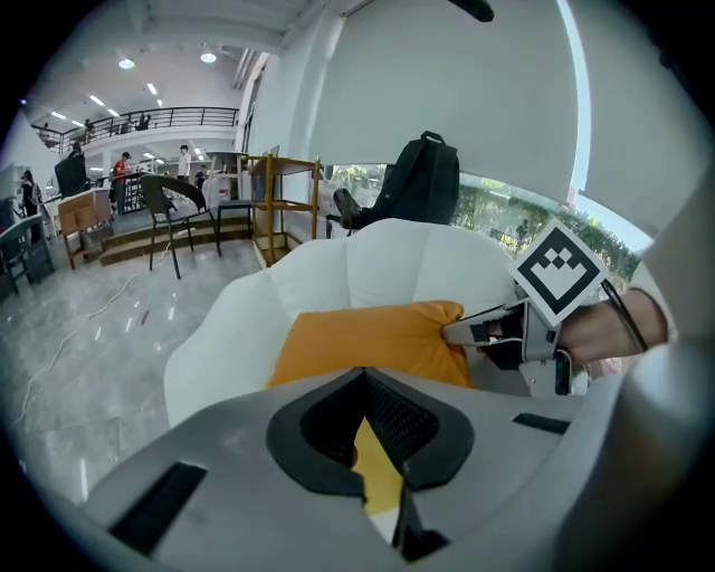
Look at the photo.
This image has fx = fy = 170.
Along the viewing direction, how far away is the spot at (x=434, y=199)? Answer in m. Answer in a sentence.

The spot at (x=434, y=199) has a depth from the camera of 0.563m.

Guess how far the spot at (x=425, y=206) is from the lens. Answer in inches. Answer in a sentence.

From where the picture was taken, the spot at (x=425, y=206) is about 23.0in away.

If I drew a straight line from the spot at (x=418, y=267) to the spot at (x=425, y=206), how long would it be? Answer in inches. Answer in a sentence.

The segment joining the spot at (x=418, y=267) and the spot at (x=425, y=206) has a length of 12.8in.

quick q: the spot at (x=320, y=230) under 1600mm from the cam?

Yes.

